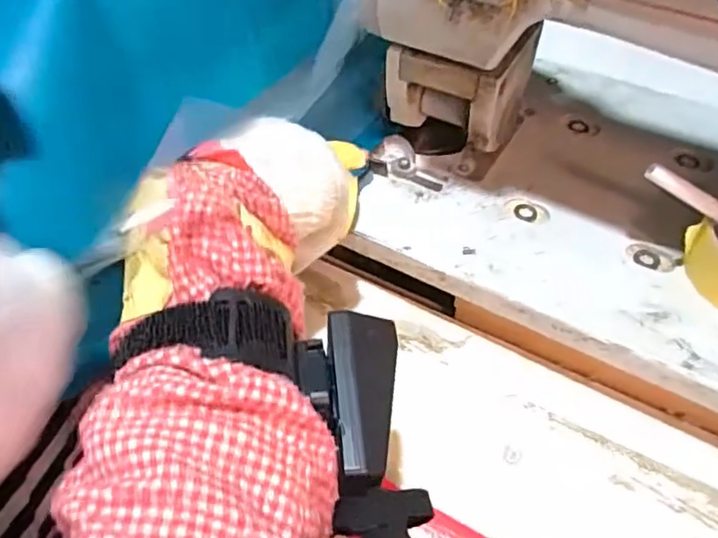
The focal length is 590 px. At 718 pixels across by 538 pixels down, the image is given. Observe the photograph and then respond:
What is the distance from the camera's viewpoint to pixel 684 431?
34.3 cm

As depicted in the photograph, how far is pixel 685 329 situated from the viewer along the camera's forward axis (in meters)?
0.322

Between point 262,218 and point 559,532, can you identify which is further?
point 559,532

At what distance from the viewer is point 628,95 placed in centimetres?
45.8

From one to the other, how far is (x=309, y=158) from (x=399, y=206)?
10.2 cm

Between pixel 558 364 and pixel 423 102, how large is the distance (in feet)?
0.638

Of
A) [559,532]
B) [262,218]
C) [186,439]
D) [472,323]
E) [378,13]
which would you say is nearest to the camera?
[186,439]

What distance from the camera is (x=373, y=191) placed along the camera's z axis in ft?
1.295

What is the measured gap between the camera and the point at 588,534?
302 mm

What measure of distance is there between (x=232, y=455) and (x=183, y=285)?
0.067 meters

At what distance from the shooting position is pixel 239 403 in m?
0.176

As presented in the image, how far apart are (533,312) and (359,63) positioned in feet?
0.710

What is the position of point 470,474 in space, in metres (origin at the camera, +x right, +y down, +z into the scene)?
(0.061, 0.115, 0.324)

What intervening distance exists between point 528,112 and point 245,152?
0.248 meters

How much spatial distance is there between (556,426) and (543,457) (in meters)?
0.022

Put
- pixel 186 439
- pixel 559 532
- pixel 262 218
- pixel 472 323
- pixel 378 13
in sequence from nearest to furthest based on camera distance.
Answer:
pixel 186 439
pixel 262 218
pixel 559 532
pixel 378 13
pixel 472 323

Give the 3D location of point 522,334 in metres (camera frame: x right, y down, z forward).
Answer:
(0.102, 0.042, 0.375)

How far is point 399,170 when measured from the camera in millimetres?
402

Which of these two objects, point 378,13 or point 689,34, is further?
point 378,13

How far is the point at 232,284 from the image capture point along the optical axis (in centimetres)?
21.5

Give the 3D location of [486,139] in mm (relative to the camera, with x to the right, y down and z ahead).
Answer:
(79, -79, 376)

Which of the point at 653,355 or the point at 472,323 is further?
the point at 472,323

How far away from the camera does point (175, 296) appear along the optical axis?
0.207m
